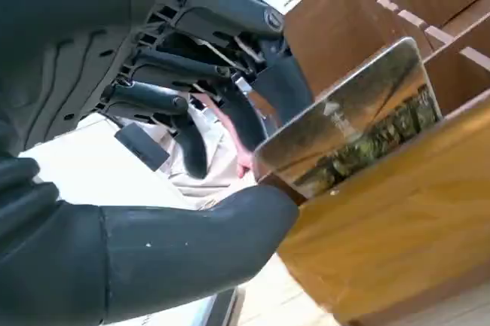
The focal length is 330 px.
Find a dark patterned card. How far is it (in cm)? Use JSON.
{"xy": [377, 108], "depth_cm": 10.4}
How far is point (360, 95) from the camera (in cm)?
10.0
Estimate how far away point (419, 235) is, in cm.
12.7
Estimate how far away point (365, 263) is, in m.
0.137
